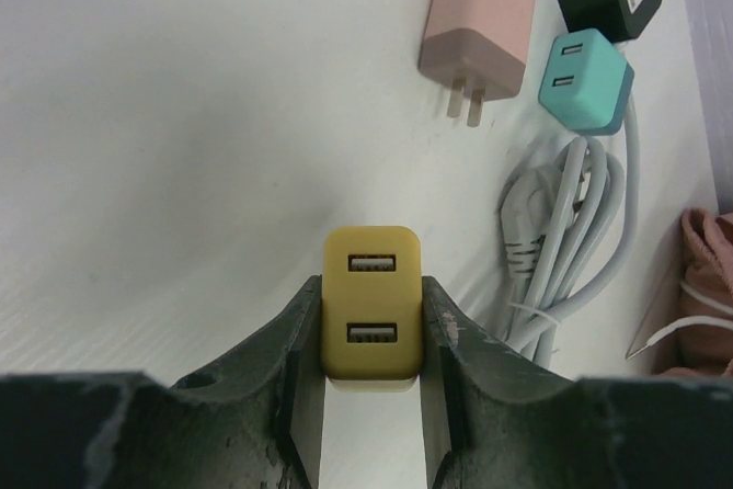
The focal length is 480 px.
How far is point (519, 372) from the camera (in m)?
0.078
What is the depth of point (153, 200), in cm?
13.9
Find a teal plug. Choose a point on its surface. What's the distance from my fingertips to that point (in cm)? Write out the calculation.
Where the fingertips would meet: pixel (373, 287), depth: about 14.9 cm
Teal plug: pixel (590, 72), depth: about 23.6 cm
Forward = object depth - fingertip depth = 23.6 - 14.9 = 8.7 cm
Right of the fingertips: about 10.7 cm
Down from the fingertips: about -9.6 cm
Total distance = sqrt(forward^2 + right^2 + down^2) = sqrt(8.7^2 + 10.7^2 + (-9.6)^2) = 16.8 cm
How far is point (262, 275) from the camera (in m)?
0.163
